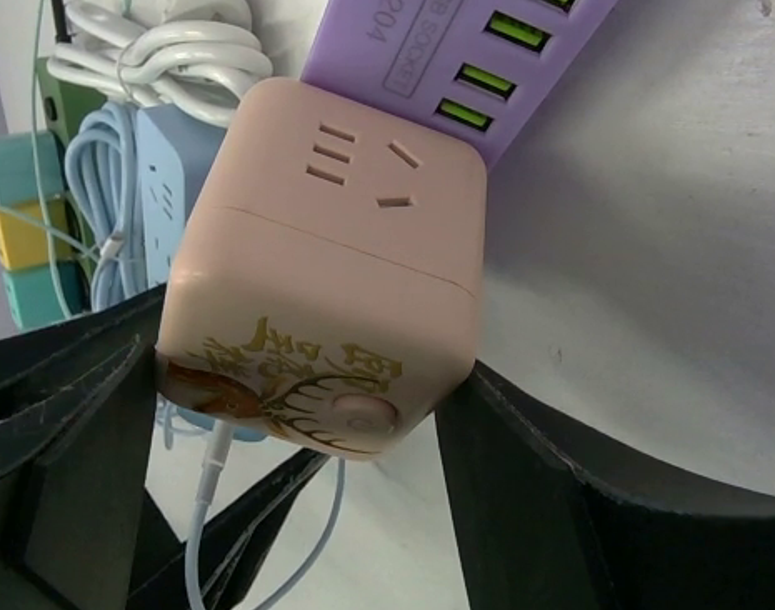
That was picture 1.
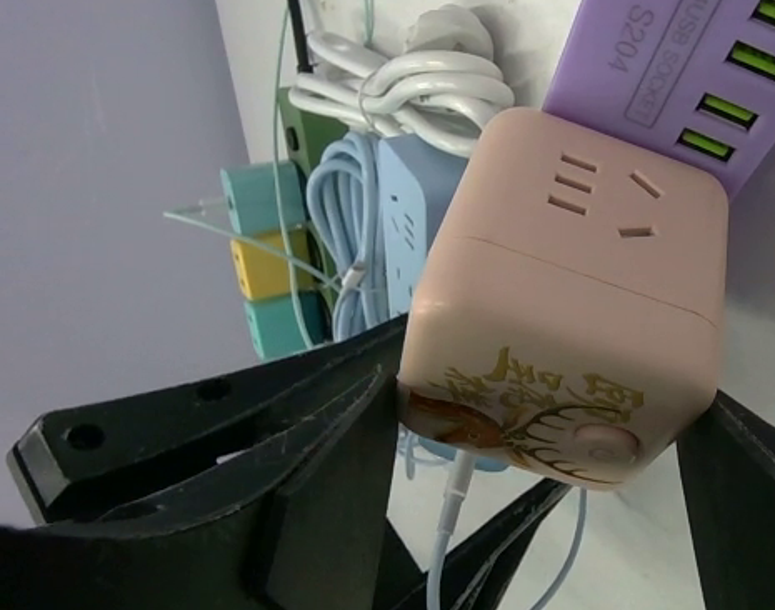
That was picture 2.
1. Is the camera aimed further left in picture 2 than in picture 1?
Yes.
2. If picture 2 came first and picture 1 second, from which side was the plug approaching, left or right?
Right.
